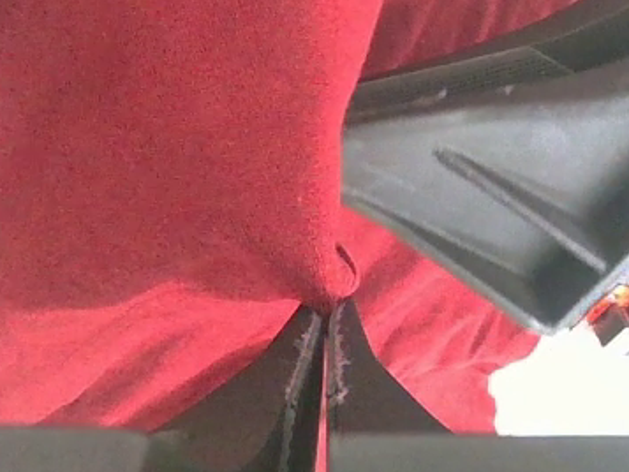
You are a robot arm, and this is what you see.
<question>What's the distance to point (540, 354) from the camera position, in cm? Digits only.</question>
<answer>40.8</answer>
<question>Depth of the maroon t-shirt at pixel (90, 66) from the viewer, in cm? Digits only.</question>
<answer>14.8</answer>
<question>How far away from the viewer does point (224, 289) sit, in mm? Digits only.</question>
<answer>195</answer>
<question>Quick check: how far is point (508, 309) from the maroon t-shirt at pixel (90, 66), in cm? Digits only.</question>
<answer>11.1</answer>
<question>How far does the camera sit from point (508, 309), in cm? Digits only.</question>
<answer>16.8</answer>
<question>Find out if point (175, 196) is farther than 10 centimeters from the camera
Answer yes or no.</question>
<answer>yes</answer>
